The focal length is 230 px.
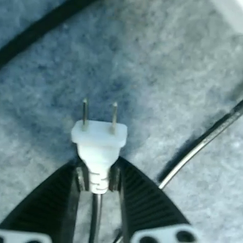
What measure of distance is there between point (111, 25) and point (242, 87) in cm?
6.6

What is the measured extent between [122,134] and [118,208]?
0.173ft

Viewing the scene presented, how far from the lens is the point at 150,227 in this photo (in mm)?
82

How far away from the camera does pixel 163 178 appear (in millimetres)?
125

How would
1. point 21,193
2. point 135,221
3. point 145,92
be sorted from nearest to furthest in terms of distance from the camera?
point 135,221 < point 145,92 < point 21,193

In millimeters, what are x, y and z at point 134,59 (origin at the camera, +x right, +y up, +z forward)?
(6, 28, 101)

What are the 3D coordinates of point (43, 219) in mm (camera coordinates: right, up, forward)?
(-29, -36, 83)

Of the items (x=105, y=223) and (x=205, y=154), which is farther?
(x=105, y=223)

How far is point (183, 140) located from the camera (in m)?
0.12

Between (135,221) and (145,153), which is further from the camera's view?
(145,153)

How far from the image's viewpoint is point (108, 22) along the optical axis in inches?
3.73

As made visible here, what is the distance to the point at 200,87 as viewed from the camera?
4.21 inches

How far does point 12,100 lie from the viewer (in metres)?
0.11

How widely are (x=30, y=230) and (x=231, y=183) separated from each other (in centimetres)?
10.2

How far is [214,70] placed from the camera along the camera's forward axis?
0.10 metres

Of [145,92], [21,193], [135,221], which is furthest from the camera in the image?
[21,193]

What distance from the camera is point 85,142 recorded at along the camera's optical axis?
0.10m

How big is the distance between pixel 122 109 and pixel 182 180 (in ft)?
0.17

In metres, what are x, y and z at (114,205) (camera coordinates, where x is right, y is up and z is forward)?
(-0.004, -0.049, 0.133)

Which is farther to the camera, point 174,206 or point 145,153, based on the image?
point 145,153

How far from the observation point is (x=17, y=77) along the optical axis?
0.335 feet

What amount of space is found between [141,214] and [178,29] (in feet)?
0.25
